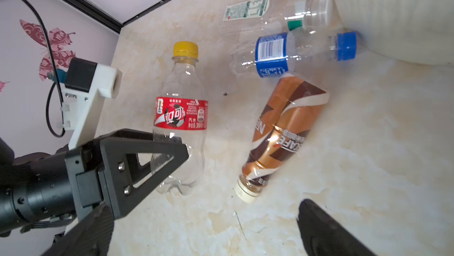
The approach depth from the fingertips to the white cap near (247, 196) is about 10.8cm.
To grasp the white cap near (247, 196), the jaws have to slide right.
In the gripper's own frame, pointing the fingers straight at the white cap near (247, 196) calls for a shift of 5.8cm to the right and 12.7cm down.
